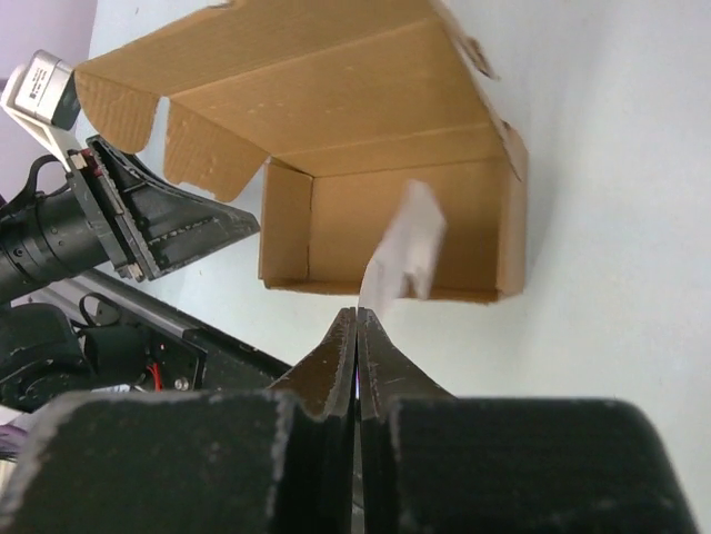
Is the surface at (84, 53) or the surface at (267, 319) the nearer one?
The surface at (267, 319).
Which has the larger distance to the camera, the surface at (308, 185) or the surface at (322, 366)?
The surface at (308, 185).
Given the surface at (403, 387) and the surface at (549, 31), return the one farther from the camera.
The surface at (549, 31).
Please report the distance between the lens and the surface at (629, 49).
0.256 metres.
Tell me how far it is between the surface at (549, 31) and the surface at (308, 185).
0.207 metres.
